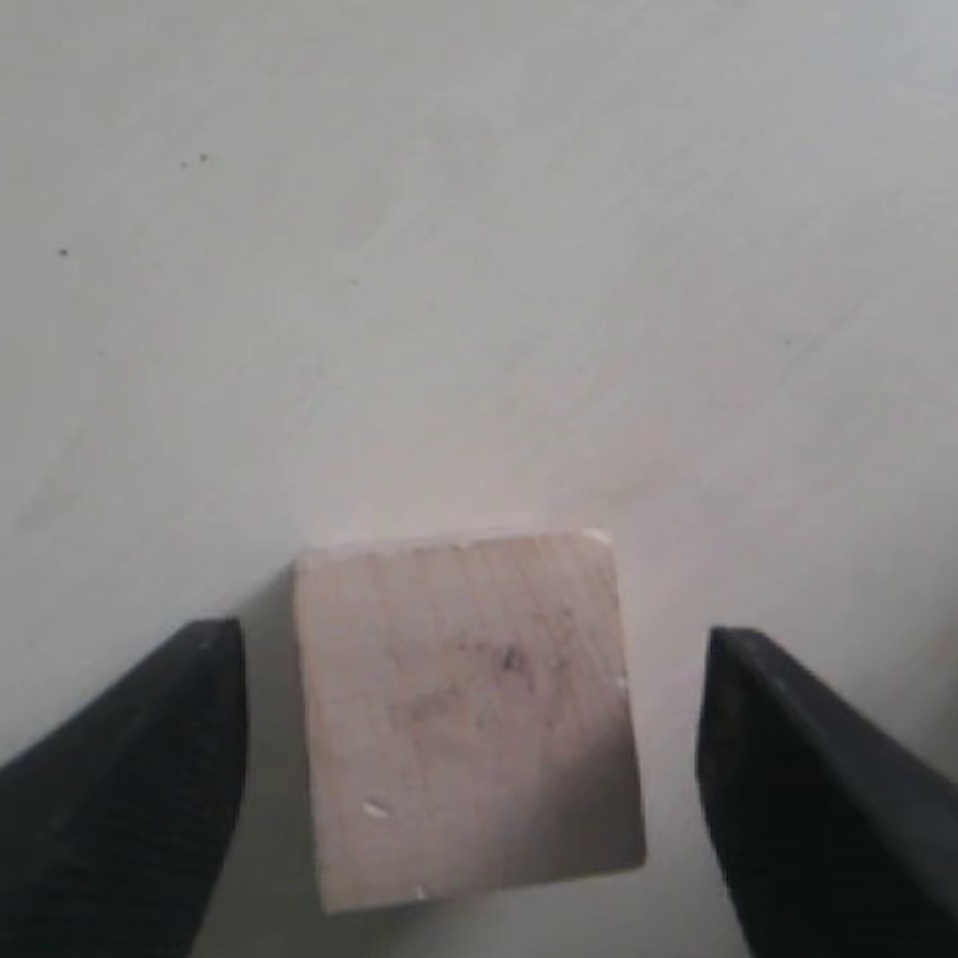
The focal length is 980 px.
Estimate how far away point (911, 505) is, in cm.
16.4
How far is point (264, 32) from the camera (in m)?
0.159
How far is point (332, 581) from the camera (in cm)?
11.4
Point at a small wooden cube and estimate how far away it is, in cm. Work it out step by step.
Pixel: (472, 733)
Endpoints: (448, 541), (485, 888)
Span in pixels = sqrt((485 - 448)**2 + (888 - 541)**2) = 349 px
True span ~ 3.9 cm
Depth = focal length * true span / span in pixels = 980 * 3.9 / 349 = 11.0 cm
